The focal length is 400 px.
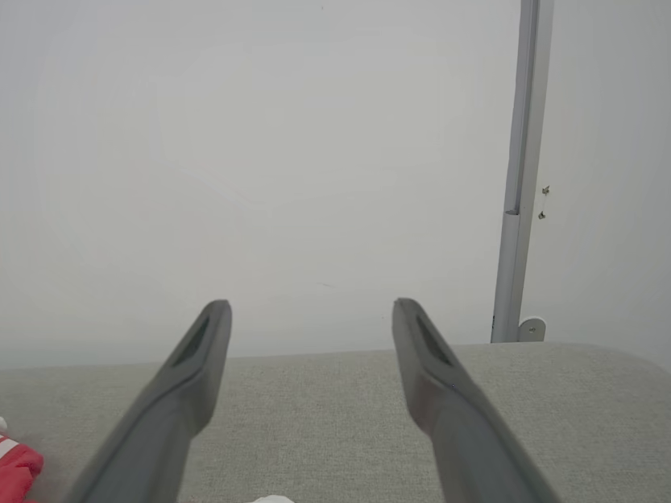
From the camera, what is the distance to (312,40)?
1.564 ft

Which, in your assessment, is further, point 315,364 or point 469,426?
point 315,364

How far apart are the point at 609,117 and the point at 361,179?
376 mm

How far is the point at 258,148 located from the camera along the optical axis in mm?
516

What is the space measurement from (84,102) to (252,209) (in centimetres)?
25.2

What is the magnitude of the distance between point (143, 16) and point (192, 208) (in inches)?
9.49

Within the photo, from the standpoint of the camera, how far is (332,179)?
54.0 cm

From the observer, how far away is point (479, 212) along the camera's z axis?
573 millimetres

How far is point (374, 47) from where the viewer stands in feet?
1.592

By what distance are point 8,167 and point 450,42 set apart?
0.596 metres

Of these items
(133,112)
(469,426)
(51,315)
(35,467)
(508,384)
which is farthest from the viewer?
(51,315)

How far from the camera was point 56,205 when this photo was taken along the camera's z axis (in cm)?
52.0

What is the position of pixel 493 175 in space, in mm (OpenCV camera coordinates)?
(211, -102, 555)

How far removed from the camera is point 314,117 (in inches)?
20.02

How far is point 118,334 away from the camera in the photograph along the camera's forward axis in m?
0.599

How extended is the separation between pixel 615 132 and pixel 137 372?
0.735m

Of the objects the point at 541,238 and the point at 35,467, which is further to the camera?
the point at 541,238

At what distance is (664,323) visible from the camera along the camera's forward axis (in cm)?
73.8

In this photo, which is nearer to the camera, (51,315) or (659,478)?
(659,478)

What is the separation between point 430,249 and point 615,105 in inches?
13.16

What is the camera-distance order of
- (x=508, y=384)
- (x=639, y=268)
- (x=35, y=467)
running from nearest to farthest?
(x=35, y=467) → (x=508, y=384) → (x=639, y=268)

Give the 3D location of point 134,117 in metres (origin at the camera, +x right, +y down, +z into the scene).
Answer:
(-0.257, -0.172, 0.489)

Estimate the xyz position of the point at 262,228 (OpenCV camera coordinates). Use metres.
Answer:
(-0.103, -0.032, 0.556)
